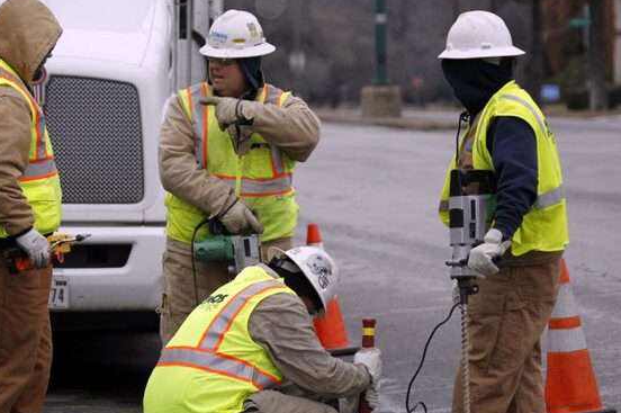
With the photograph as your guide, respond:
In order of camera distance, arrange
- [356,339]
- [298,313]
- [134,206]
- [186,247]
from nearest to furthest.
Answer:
[298,313] < [186,247] < [134,206] < [356,339]

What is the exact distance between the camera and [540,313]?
12.9m

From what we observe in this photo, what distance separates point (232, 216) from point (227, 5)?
11.6 metres

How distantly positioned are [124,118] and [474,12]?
5375mm

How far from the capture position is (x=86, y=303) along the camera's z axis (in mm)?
17939

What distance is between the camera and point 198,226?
14.8 metres

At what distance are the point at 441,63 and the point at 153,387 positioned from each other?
5.42 feet

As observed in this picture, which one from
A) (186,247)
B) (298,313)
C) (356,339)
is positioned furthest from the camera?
(356,339)

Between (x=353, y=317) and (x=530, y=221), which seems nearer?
(x=530, y=221)

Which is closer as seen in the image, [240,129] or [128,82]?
[240,129]

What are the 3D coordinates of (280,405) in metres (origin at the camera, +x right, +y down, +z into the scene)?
(-0.11, 0.73, 12.60)

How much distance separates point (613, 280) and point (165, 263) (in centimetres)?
1084

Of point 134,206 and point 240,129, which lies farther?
point 134,206

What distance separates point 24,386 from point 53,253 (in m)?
0.58

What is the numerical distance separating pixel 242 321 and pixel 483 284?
1.01 m

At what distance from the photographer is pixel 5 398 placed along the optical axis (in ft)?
44.2

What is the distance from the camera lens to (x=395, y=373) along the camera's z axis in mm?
20308

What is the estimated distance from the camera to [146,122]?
18.3 m

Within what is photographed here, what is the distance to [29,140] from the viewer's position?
13.3m

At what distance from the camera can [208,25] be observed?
68.8ft

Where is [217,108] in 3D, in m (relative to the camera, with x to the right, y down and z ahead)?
(-0.39, -0.41, 14.42)

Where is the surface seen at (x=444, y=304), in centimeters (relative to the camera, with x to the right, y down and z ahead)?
(95, 69, 2436)

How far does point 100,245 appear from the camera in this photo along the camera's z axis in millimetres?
18006
